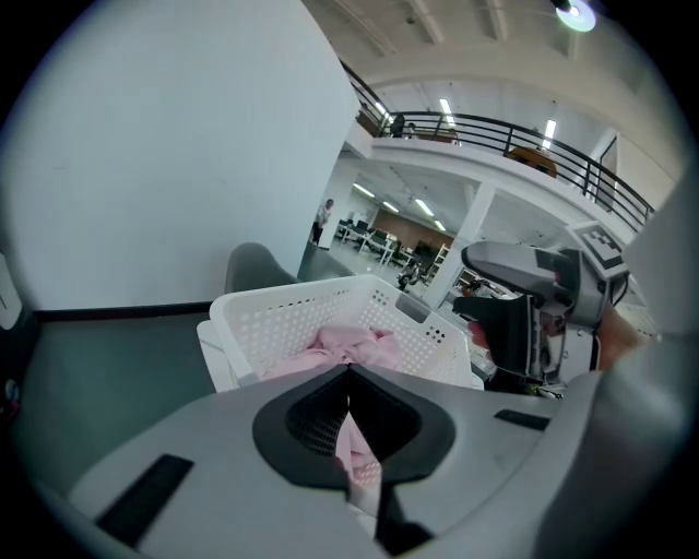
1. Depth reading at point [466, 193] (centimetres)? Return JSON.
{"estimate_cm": 245.7}
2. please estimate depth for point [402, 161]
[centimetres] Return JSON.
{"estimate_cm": 254.5}
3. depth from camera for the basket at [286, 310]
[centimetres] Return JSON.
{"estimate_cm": 21.9}
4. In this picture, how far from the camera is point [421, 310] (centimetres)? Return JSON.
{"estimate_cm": 35.3}
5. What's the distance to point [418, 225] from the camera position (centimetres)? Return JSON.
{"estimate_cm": 493.5}
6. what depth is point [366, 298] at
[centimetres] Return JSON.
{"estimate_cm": 41.5}
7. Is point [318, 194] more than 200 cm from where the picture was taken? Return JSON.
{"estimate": false}
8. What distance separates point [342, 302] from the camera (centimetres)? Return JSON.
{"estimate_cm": 33.6}
